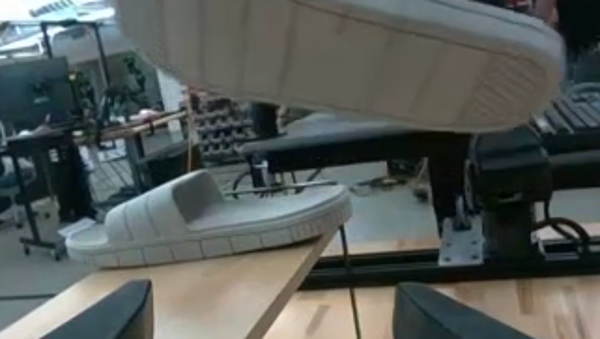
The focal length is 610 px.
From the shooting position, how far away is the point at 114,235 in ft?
1.547

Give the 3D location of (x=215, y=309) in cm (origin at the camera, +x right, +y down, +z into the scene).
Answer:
(-5.0, 8.3, 35.4)

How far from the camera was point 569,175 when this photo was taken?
0.906 metres

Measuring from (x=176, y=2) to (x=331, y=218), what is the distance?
213 millimetres

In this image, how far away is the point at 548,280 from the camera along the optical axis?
67.6 centimetres

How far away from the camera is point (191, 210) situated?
19.36 inches

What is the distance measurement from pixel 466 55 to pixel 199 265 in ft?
0.794

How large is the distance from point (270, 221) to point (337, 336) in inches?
8.52

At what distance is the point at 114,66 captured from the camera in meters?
4.769

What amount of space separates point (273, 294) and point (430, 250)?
43.9 centimetres

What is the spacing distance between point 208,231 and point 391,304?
11.33 inches

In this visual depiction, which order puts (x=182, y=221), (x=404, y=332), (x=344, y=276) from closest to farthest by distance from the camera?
(x=404, y=332)
(x=182, y=221)
(x=344, y=276)

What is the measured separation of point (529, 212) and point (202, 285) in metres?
0.439

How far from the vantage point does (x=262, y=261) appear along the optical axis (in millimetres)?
441

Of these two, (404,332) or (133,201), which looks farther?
(133,201)

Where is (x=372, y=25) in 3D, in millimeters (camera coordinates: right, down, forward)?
(36, -73, 319)

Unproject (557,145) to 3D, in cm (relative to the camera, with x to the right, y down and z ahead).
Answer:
(38.0, -3.5, 96.0)

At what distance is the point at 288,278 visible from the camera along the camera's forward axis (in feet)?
1.309

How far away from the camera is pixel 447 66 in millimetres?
336

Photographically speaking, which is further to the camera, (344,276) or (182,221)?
(344,276)

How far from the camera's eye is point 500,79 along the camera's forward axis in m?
0.342

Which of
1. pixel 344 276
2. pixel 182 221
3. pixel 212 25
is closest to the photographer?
pixel 212 25
